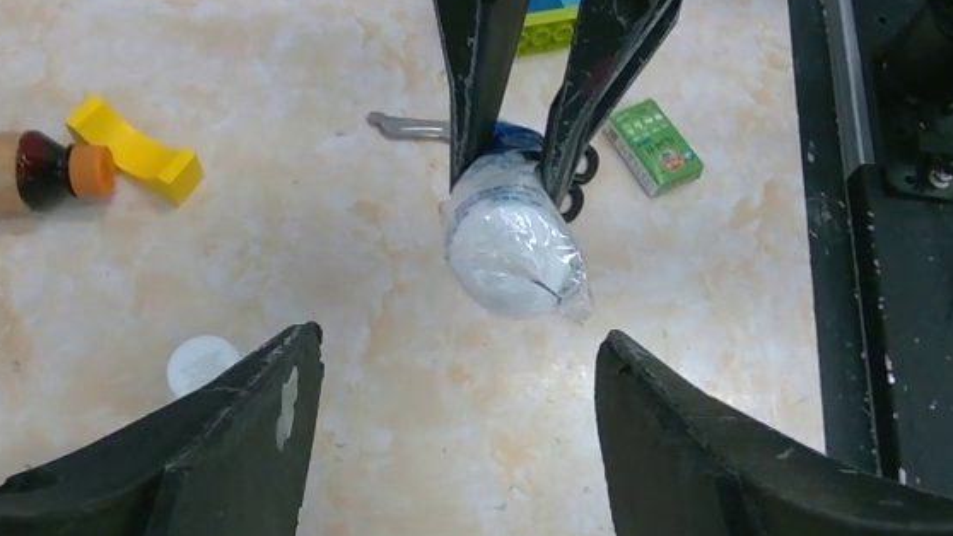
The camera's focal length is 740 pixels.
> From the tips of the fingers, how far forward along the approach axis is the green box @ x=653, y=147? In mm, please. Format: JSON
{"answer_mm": 270}
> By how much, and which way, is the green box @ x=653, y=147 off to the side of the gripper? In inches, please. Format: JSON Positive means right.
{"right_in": 5.0}
